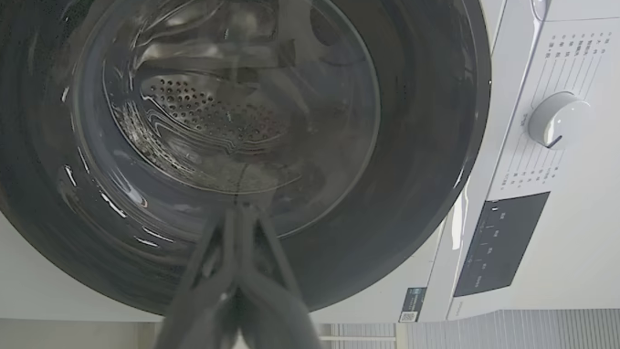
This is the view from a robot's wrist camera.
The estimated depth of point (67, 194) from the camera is 445mm.
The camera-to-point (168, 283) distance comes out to 504mm.
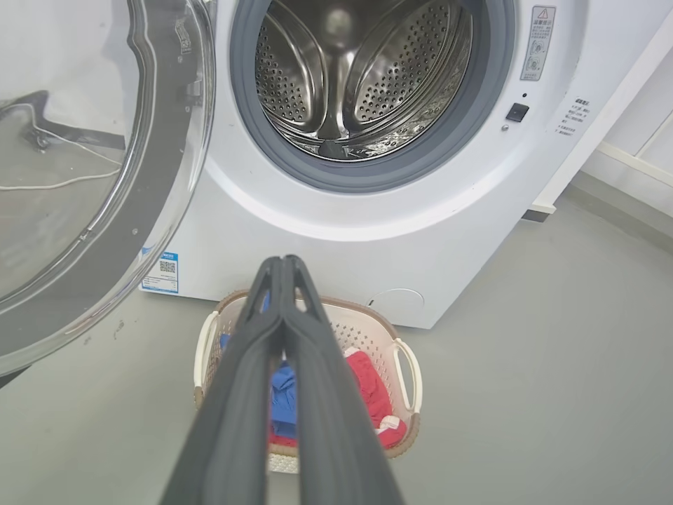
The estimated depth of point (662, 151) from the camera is 1521mm.
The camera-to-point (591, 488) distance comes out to 637mm.
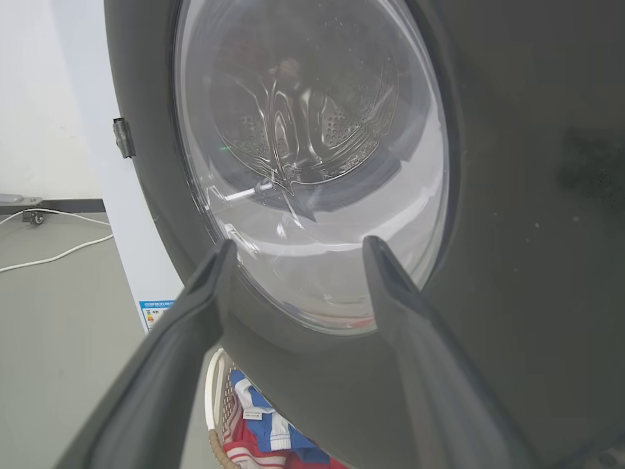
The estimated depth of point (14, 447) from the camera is 493mm.
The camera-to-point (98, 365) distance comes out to 623mm.
